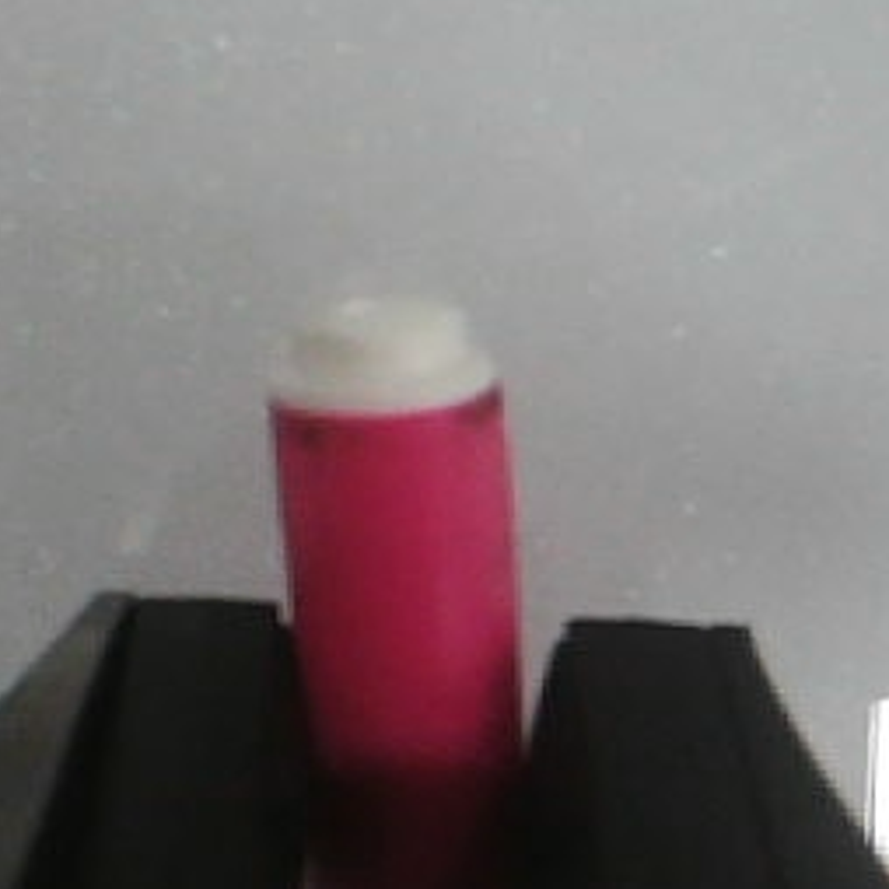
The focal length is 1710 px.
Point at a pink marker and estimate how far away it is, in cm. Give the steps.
Pixel: (386, 390)
Edge pixels: (321, 791), (513, 783)
Span in pixels = √((513 − 321)² + (791 − 783)²) = 192 px
Real span ≈ 1.2 cm
Distance = focal length × real span / span in pixels = 1710 × 1.2 / 192 = 10.7 cm
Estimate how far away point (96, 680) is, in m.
0.10
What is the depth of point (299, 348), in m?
0.10
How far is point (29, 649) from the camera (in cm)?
15.1
